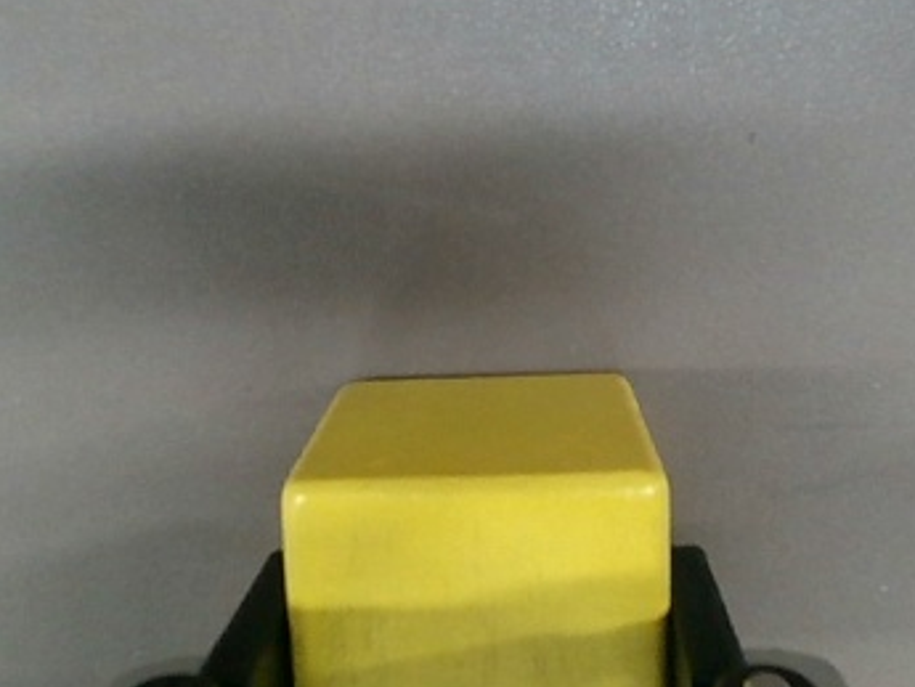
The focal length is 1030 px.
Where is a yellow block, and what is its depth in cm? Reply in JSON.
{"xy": [476, 523], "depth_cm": 12.7}
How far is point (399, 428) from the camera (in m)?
0.14
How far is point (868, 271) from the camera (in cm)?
16.9
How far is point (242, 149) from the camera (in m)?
0.17
